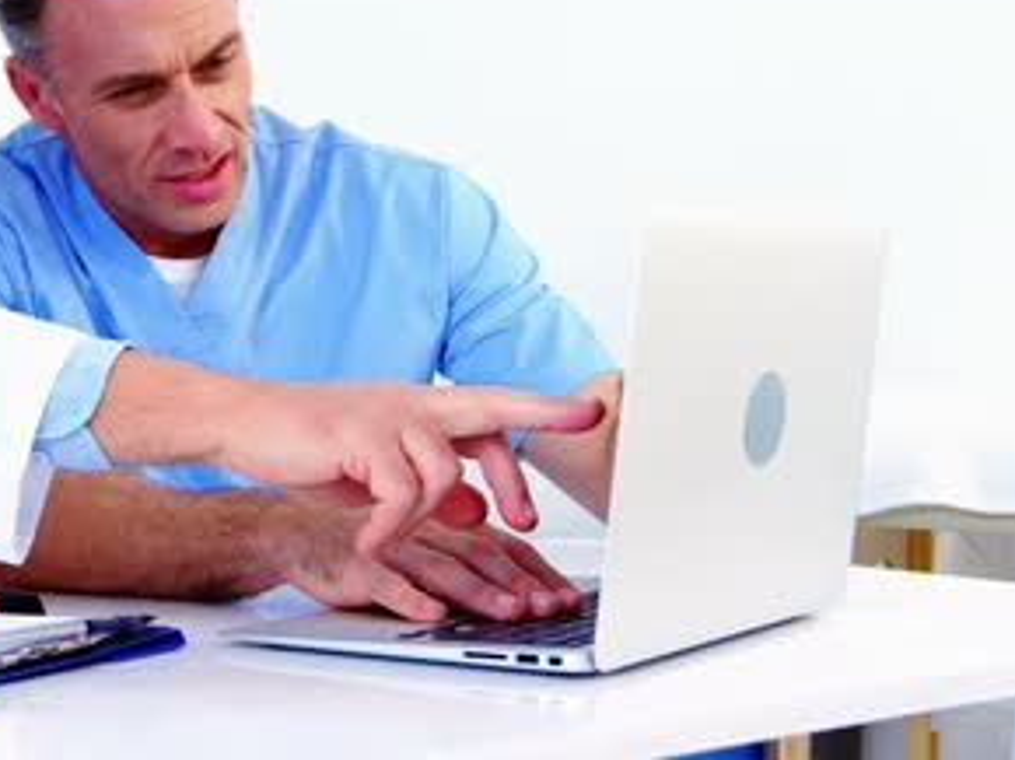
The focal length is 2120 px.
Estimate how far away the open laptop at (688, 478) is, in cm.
103.6
